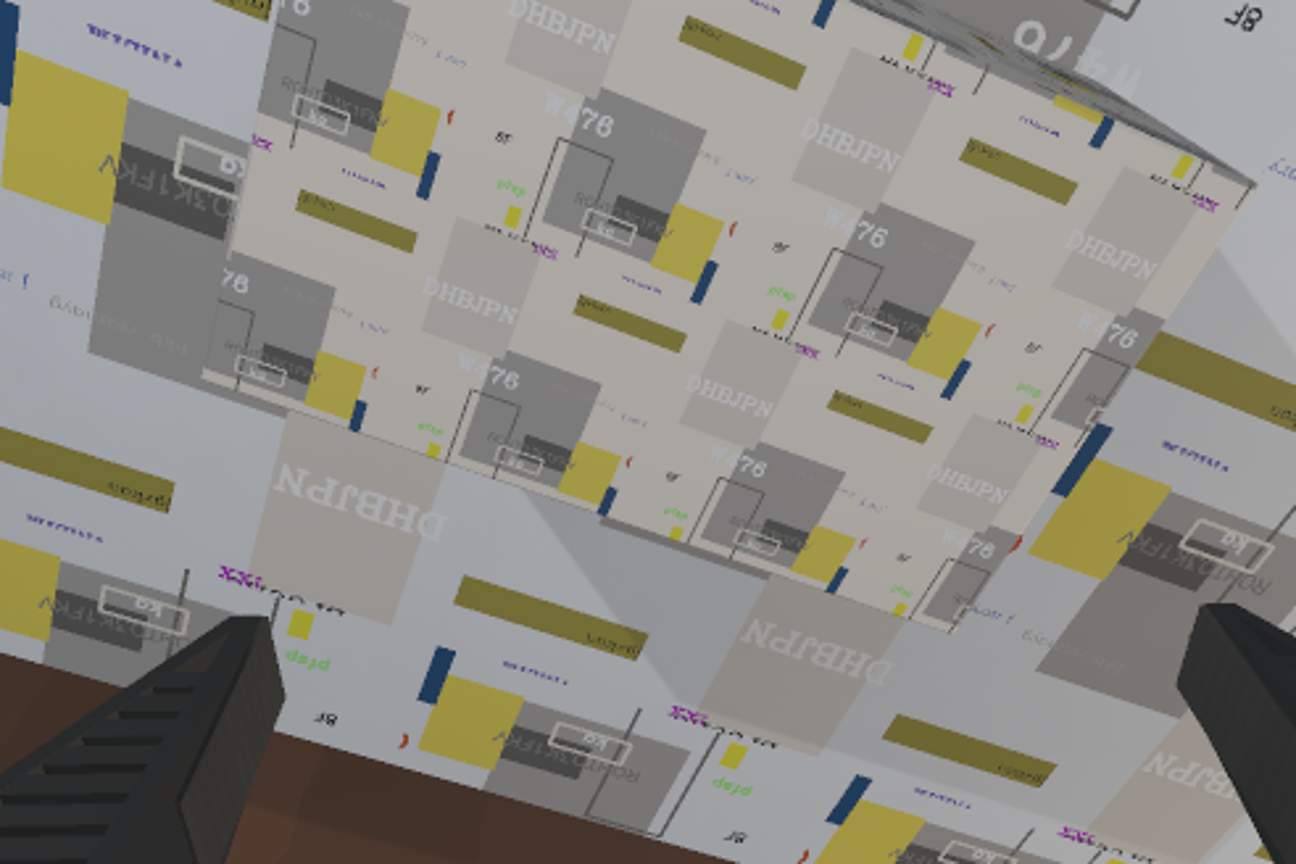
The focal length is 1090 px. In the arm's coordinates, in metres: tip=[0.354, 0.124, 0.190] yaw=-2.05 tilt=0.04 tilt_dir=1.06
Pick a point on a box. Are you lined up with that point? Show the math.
Box: pixel (709, 256)
Going straight down, the gripper lands at: (717, 268)
Error right in the image ≈ -0.001 m
Error up in the image ≈ 0.003 m
Image right, in the arm's axes = (cos(yaw), sin(yaw)) = (cos(-2.05), sin(-2.05)) = (-0.461, -0.887)
Image up, in the arm's axes = (-sin(yaw), cos(yaw)) = (0.887, -0.461)
Move = error right × image right + error up × image up = -0.001 × (-0.461, -0.887) + 0.003 × (0.887, -0.461) = (0.003, 0.000) m
Target = tip + move = (0.354, 0.124) + (0.003, 0.000) = (0.357, 0.124) m
Distance to move = √(0.003² + 0.000²) = 0.003 m
Lined up (within 0.02 m)? 0.003 < 0.02, so yes
